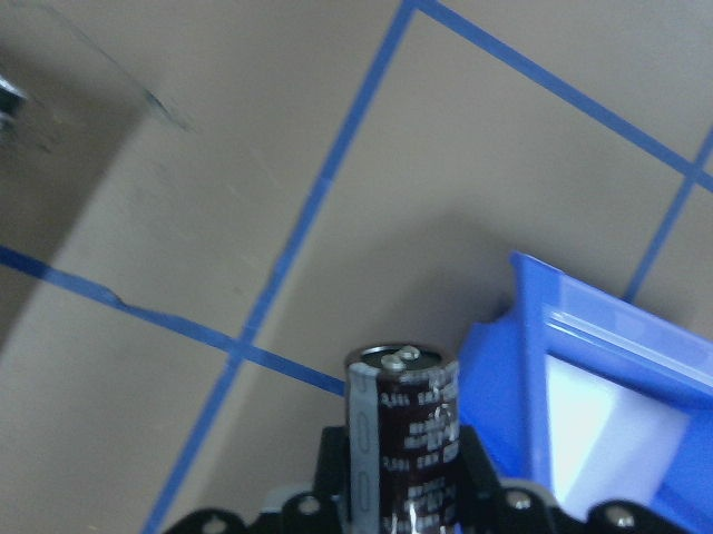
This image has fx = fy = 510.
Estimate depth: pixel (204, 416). 0.321 m
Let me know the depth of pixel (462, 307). 0.347 m
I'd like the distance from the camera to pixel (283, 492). 0.119 m
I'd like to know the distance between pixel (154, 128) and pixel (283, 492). 0.237 m
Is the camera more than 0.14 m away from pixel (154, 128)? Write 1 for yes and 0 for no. 1
